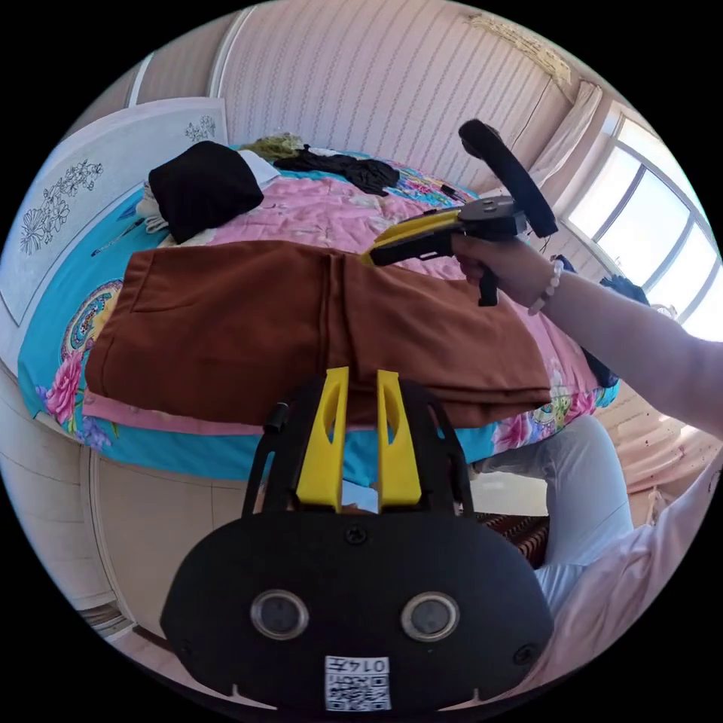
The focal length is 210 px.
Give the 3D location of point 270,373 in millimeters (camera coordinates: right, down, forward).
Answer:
(-90, 3, 191)

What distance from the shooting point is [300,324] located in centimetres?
21.8

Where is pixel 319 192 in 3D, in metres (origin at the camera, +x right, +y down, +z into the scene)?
(-0.131, -0.505, 0.473)

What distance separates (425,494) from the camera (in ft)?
0.202

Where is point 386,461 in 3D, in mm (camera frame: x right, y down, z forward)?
(8, 33, 72)

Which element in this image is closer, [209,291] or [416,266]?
[209,291]

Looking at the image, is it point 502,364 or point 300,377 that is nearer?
point 300,377

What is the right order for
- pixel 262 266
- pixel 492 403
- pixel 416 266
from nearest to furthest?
pixel 262 266 < pixel 492 403 < pixel 416 266

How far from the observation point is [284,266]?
23.7 cm

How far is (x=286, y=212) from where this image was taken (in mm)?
385

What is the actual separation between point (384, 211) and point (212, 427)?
66.5 cm

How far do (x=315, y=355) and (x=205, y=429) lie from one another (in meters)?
0.149

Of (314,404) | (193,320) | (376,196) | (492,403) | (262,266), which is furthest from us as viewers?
(376,196)

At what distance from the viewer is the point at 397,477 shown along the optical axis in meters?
0.066

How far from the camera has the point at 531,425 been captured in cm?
33.7

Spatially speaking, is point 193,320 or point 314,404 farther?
point 193,320

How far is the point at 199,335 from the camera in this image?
164mm

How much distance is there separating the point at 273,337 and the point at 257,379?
0.045 metres

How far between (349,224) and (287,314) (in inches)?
13.35

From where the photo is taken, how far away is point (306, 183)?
0.493 m

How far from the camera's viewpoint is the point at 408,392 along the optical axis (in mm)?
102

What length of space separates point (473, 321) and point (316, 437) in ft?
0.967

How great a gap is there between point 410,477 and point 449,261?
548 mm
